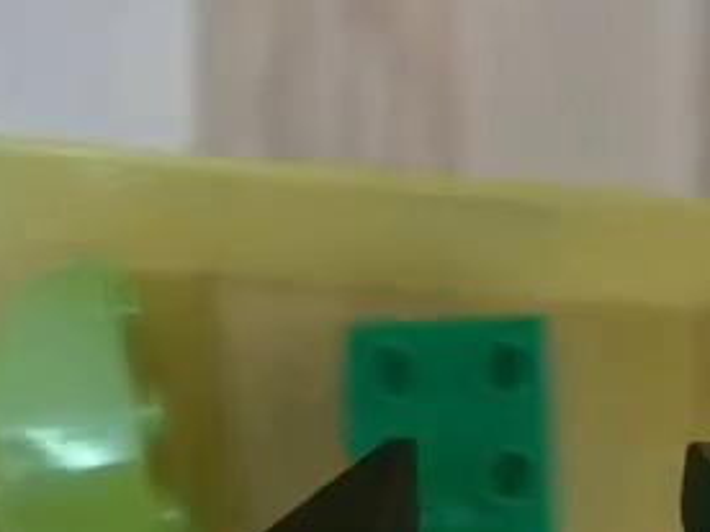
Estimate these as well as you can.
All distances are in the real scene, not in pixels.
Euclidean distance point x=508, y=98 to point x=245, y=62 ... 1.8 inches
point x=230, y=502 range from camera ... 5.8 inches
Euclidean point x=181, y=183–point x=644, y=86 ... 3.3 inches
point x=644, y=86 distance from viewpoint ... 5.9 inches
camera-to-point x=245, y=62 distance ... 6.0 inches
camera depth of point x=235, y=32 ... 6.0 inches
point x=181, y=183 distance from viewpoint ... 5.9 inches
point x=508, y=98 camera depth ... 5.9 inches
